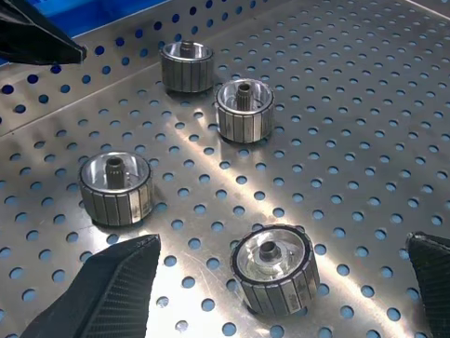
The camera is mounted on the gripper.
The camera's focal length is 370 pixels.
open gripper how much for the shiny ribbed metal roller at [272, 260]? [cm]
3.5
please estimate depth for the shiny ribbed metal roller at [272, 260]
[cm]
16.6
